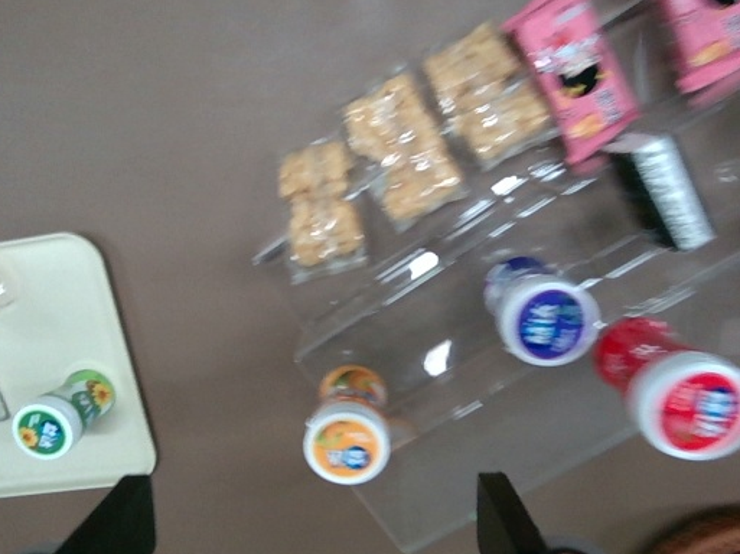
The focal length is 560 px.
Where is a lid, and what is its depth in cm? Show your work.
Location: (697, 406)
Edges: (670, 453), (718, 358)
Size in pixels = sqrt((718 - 670)**2 + (453 - 358)**2) = 106 px
Real size ~ 5.5 cm
Depth = focal length * real size / size in pixels = 560 * 5.5 / 106 = 29.1 cm
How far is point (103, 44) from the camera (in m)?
0.47
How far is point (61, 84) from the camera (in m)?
0.49
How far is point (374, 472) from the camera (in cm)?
37.0
